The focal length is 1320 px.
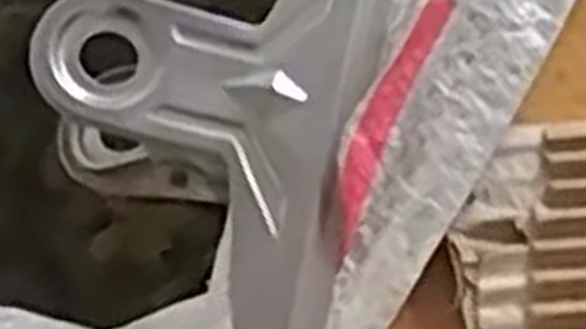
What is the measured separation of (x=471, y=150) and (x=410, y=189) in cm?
1.5

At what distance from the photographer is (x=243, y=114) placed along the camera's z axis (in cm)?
27.6

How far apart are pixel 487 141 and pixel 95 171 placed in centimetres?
9.3

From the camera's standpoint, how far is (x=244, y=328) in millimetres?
256

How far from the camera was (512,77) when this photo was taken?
0.891 feet

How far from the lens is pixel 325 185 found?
26.9 cm

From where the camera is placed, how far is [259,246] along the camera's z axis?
0.262 m

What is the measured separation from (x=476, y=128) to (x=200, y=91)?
5.8cm

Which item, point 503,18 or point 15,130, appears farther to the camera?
point 15,130

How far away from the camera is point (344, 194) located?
267mm

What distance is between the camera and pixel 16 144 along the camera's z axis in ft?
1.732

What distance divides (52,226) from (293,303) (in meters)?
0.265

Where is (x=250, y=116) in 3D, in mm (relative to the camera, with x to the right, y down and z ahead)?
(-9, -10, 276)

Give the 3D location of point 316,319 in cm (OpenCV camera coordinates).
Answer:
(0.4, 3.0, 25.7)

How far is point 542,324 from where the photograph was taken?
9.87 inches

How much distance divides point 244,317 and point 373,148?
43mm

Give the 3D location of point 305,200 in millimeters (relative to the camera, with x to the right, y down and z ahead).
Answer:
(2, 7, 268)

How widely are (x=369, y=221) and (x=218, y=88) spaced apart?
0.043 m

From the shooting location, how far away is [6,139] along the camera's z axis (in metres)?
0.528
